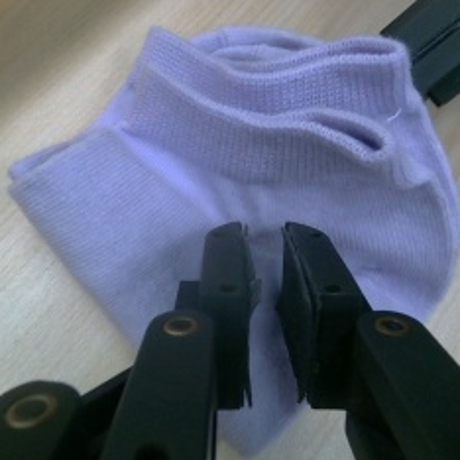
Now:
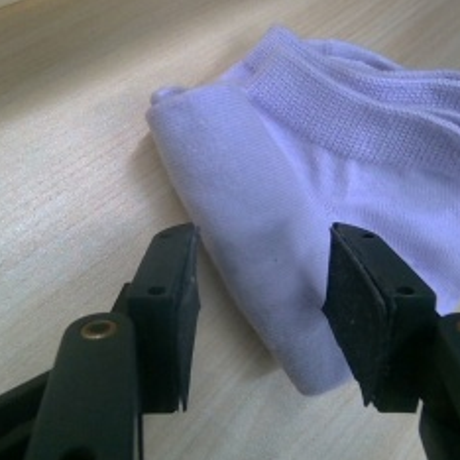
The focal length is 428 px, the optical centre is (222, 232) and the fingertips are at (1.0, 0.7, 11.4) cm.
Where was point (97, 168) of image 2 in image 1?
out of view
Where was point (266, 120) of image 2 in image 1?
[156, 156]
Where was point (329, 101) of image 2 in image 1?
[209, 125]
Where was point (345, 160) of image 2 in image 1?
[248, 186]
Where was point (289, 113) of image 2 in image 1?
[177, 142]
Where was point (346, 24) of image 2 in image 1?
[253, 1]
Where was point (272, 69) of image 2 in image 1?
[145, 95]
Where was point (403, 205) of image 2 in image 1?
[338, 216]
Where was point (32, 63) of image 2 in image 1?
out of view
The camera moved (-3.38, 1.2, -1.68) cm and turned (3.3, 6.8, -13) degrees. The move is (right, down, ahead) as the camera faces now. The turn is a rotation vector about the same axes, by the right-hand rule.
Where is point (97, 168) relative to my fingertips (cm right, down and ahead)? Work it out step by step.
Match in image 1: out of view, so can't triangulate
Estimated depth ≈ 12.0 cm
Right of the camera = (x - centre x) · depth / focal length = (97 - 222) · 12.0 / 428 = -3.5 cm
Down from the camera = (y - centre y) · depth / focal length = (168 - 232) · 12.0 / 428 = -1.8 cm
From the fingertips = (right, down, depth) - fingertips = (-3.5, -1.8, 12.0) - (1.0, 0.7, 11.4) = (-4.5, -2.5, 0.6) cm
If I closed now, would that point be between the fingertips? no
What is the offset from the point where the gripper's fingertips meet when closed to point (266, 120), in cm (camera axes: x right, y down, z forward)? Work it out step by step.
Match in image 1: (156, 156)
Lens distortion: small
With the camera's turn undone = (156, 156) rotated by (-3.3, -6.8, 13) degrees = (121, 161)
Parallax in x = 121 - 266 = -145 px
Pixels from centre = 121 - 222 = -101 px
Depth = (focal length · move right - pixels from centre · move ahead) / parallax = (428 · (-3.38) - (-101) · (-1.68)) / (-145) = (-1446.64 - 169.68) / (-145) = -1616.32 / (-145) = 11.1 cm
Right of the camera = (x - centre x) · depth / focal length = (266 - 222) · 11.1 / 428 = 1.1 cm
Down from the camera = (y - centre y) · depth / focal length = (120 - 232) · 11.1 / 428 = -2.9 cm
From the fingertips = (right, down, depth) - fingertips = (1.1, -2.9, 11.1) - (1.0, 0.7, 11.4) = (0.1, -3.6, -0.3) cm
If I closed now, would that point be between the fingertips? no
